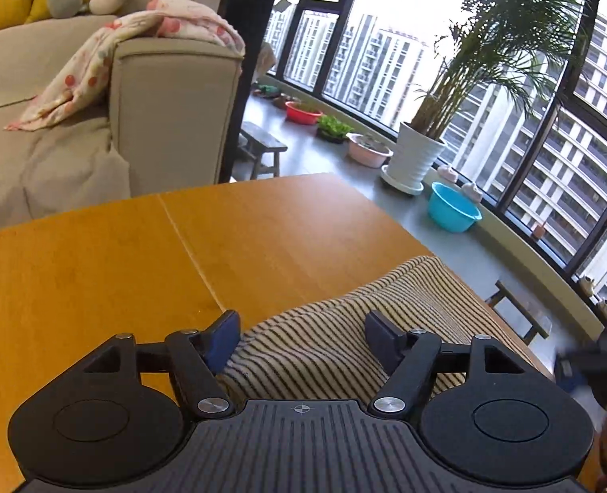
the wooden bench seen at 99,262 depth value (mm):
191
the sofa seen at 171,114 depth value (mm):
462
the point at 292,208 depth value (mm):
326
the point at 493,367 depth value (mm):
73
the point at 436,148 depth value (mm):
1533
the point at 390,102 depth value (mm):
2083
